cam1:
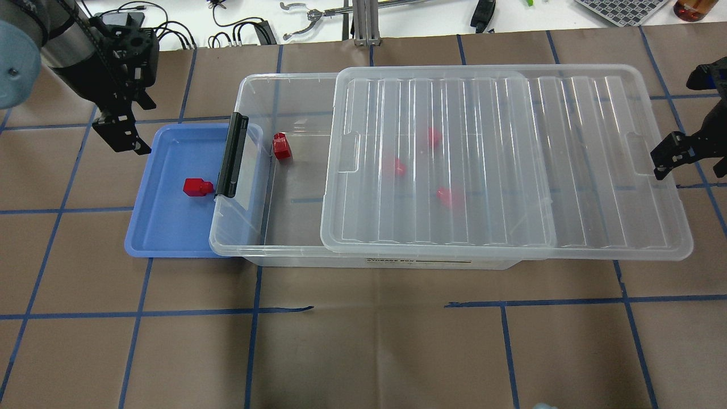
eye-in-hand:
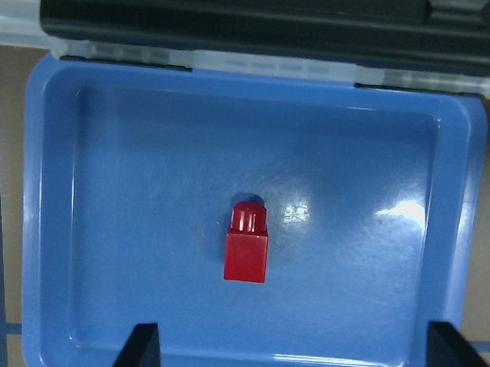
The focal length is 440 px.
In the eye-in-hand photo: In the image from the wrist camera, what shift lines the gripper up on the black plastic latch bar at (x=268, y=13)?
0.4 inches to the left, then 4.6 inches up.

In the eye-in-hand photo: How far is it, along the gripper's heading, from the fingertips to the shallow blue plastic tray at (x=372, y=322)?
7.6 inches.

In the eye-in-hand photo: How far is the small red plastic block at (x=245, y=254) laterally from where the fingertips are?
1.0 inches to the left.

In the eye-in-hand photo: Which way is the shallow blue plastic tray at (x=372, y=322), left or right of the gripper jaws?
Right.

